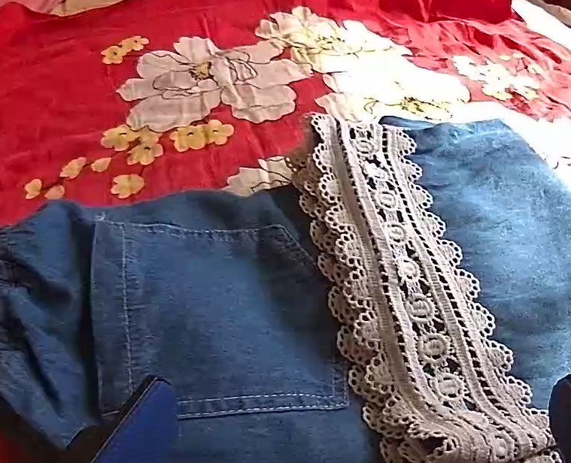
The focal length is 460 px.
Question: Find the depth of point column 293, row 152. Tell me briefly.
Answer: Along the camera's viewing axis, point column 293, row 152 is 264mm out.

Question: What's the camera depth reading for point column 506, row 419? Tell me briefly.
Answer: From the lens, point column 506, row 419 is about 160mm away.

Question: Give me the depth of point column 509, row 288. Tell me briefly.
Answer: Relative to the camera, point column 509, row 288 sits at a depth of 215mm.

Question: Need to know if point column 317, row 322 is further from the camera than point column 165, row 316. Return a boolean.
Answer: True

Question: Work out how far point column 165, row 316 is from point column 509, row 288. Tell me briefly.
Answer: Between point column 165, row 316 and point column 509, row 288, the distance is 165mm.

